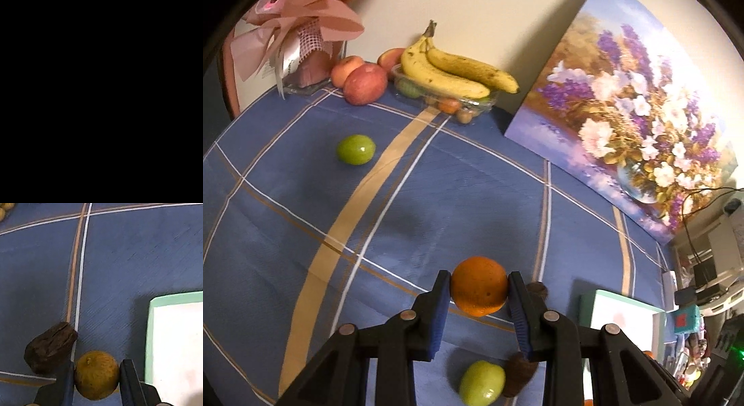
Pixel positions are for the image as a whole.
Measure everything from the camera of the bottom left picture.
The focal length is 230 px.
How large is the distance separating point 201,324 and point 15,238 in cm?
28.9

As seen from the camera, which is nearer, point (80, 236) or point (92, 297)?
point (92, 297)

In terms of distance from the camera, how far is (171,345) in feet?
0.628

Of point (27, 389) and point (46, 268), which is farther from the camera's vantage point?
point (46, 268)

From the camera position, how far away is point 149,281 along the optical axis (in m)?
0.229

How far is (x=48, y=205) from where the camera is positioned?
353 millimetres

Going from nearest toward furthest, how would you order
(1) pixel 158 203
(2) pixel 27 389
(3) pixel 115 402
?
(3) pixel 115 402
(2) pixel 27 389
(1) pixel 158 203

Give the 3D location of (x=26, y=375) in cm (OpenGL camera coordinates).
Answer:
(-7.6, -7.2, -21.5)

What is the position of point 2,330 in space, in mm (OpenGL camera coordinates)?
(-115, -31, -249)

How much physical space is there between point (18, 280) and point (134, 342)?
169mm

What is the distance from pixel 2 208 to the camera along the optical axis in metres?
0.367

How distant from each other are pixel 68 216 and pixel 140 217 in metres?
0.108

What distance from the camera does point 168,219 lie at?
26.4 cm

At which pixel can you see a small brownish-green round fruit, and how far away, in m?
(97,375), 0.109 m

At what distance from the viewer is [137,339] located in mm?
205

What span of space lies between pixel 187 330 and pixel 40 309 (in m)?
0.156

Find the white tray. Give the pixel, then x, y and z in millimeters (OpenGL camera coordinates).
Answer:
(149, 349), at (37, -35, -170)

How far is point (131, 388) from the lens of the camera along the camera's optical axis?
0.090m

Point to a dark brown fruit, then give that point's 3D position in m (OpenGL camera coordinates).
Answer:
(50, 351), at (-0.045, -0.041, -0.194)

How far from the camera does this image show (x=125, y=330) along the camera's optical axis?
0.212m
